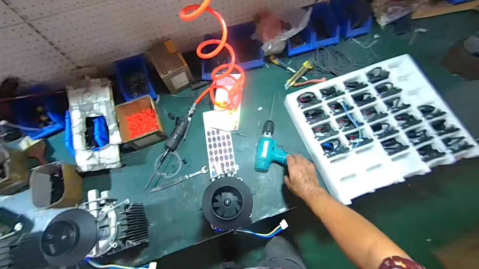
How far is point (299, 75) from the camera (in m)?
0.905
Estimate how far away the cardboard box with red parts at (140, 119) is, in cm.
80.9
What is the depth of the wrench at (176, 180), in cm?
79.4
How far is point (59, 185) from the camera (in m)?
0.709
